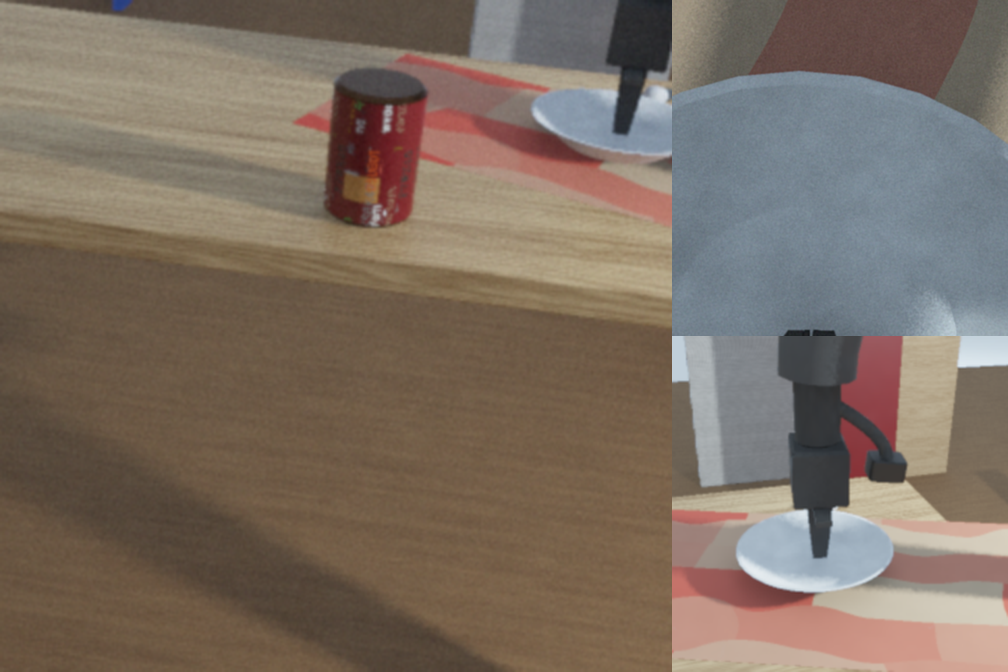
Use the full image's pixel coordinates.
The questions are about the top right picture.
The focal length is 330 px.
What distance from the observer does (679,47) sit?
10.4cm

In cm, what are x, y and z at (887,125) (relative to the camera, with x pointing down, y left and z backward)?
(-1.1, -1.2, -8.4)

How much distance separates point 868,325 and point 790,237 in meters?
0.04

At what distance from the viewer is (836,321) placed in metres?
0.11

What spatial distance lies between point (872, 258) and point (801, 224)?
25 millimetres

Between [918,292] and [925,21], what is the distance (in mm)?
85

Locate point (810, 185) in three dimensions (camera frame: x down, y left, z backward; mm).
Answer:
(5, 9, -99)

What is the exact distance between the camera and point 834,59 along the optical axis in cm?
10.3

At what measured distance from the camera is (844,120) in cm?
8.5

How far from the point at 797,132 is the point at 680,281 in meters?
0.07

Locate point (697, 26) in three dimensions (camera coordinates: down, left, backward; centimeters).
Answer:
(-4.4, 4.4, -10.3)

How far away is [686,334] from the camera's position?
108 millimetres

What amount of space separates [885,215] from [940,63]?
0.164ft

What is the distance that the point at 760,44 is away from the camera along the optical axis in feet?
0.34

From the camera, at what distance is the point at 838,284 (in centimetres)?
10.5

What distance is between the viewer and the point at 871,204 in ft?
0.33

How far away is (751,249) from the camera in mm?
105
